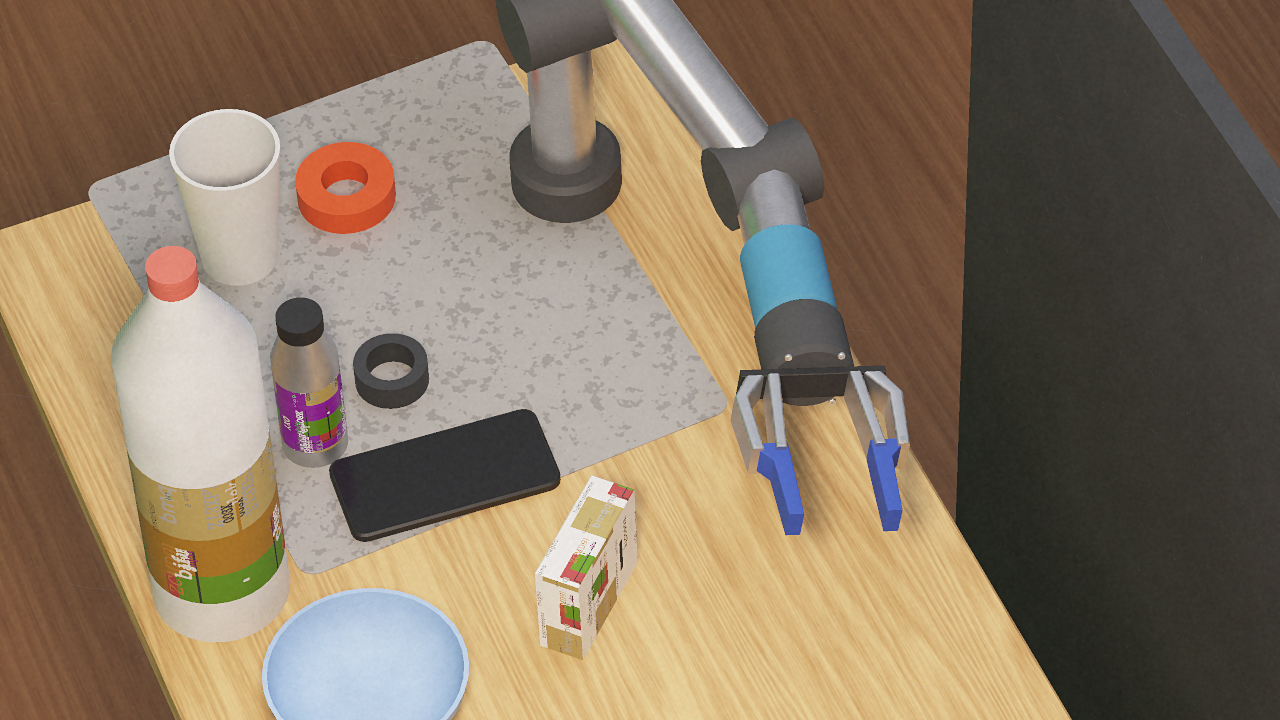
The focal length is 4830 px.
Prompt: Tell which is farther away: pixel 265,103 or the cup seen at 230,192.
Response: Pixel 265,103

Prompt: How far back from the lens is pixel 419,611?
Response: 9.9 feet

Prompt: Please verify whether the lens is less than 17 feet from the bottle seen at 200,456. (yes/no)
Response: Yes

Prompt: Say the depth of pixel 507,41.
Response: 10.4 feet

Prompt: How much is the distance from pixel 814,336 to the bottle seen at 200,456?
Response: 1.3 feet

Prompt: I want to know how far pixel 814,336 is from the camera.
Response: 9.9 feet

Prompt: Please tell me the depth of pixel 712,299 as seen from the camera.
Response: 10.6 feet

